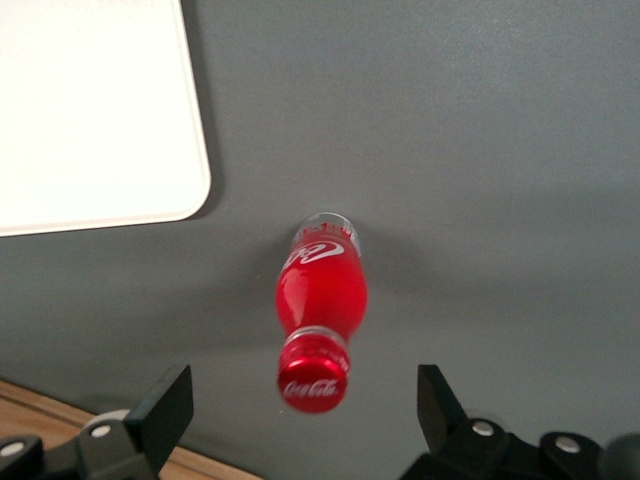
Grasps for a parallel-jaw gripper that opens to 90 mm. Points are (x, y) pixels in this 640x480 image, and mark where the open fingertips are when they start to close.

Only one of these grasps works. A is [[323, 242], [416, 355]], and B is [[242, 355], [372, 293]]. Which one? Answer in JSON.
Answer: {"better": "B", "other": "misses"}

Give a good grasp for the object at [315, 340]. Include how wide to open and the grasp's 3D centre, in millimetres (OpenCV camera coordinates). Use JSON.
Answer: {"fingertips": [[270, 284], [367, 388]], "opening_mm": 67, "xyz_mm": [-2, 43, 170]}

